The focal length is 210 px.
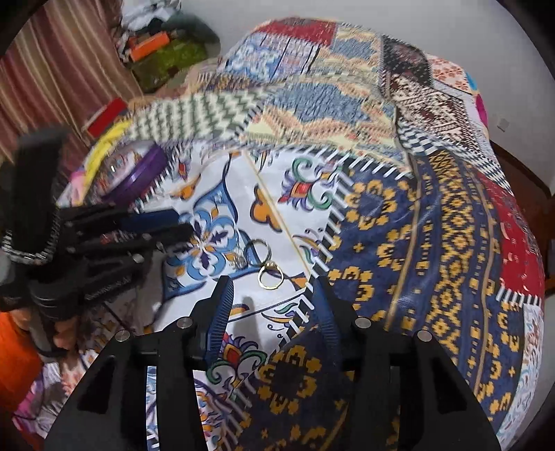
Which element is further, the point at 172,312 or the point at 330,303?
the point at 172,312

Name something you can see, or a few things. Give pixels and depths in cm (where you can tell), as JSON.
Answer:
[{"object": "charm", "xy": [238, 261], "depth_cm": 16.6}, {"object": "gold ring", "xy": [270, 278]}, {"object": "silver ring", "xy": [258, 248]}, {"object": "tin", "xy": [139, 177], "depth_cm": 20.8}]

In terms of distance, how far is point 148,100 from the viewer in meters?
0.707

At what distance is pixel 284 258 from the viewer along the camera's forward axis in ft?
0.526

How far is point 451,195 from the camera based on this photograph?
115mm

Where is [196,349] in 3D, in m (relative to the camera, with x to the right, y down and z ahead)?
(-0.026, 0.043, 0.065)

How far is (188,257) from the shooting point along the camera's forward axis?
0.173 m

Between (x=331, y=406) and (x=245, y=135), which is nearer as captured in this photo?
(x=331, y=406)

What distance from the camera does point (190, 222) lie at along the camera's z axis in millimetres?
190

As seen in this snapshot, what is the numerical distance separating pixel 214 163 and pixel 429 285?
0.195 metres

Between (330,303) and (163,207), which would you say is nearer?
(330,303)

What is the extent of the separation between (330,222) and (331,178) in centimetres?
3.6

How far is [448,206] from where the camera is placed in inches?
4.44

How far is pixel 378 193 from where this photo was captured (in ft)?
0.484

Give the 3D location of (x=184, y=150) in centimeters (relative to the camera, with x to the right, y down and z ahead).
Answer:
(-9.8, -9.1, 22.1)

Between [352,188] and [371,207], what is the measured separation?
0.86 inches

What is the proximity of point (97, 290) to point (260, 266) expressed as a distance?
0.378ft

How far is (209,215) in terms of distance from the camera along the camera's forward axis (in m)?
0.186
